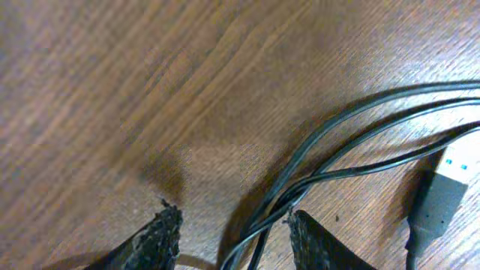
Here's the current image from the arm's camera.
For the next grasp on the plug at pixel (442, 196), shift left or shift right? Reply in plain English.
Confirmed: right.
